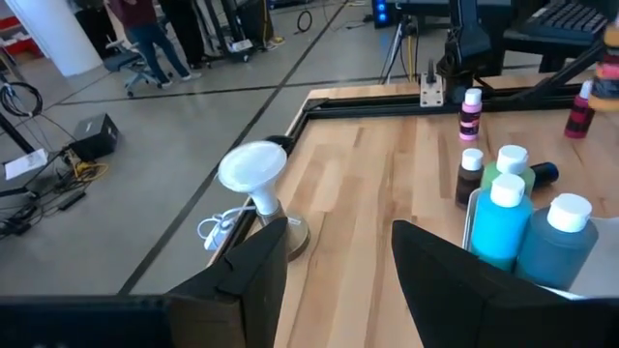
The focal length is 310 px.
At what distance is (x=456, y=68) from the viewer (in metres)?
0.64

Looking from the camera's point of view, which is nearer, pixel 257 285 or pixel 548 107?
pixel 257 285

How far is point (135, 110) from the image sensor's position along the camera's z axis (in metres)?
3.55

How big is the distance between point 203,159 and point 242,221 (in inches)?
80.68

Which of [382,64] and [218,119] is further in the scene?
[382,64]

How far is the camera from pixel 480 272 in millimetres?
68

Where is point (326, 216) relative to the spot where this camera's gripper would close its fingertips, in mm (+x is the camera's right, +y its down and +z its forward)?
(14, 49, 437)

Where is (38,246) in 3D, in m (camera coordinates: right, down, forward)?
(-1.781, 0.450, 2.013)

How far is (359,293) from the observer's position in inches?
16.57

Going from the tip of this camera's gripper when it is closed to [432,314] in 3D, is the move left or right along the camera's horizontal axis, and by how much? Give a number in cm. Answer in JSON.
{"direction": "right", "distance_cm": 2.0}

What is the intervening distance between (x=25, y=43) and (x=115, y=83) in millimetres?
2243

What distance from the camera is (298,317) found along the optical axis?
0.41m

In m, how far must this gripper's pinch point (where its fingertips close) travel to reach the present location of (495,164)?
0.31

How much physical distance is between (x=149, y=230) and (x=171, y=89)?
99.17 inches

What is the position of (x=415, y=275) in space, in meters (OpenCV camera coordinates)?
(0.029, 0.027, 0.087)

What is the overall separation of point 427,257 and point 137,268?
1.96 m

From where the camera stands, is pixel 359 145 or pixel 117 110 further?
pixel 117 110

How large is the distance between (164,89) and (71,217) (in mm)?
2230

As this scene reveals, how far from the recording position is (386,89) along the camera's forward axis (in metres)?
0.85

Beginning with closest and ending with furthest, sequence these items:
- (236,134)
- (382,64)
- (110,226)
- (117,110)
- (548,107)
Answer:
(548,107) < (110,226) < (236,134) < (382,64) < (117,110)

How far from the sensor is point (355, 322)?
392mm

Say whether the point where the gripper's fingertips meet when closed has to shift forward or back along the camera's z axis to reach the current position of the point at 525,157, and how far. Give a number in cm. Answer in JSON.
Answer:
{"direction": "forward", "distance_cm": 21.4}

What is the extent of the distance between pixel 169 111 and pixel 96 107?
47.34 inches

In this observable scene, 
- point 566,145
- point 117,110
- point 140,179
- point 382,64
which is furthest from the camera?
point 117,110

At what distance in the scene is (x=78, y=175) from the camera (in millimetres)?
2621

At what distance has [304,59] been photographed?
3759 millimetres

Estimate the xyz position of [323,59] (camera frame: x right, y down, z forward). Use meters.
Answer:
(0.130, -1.361, 3.628)
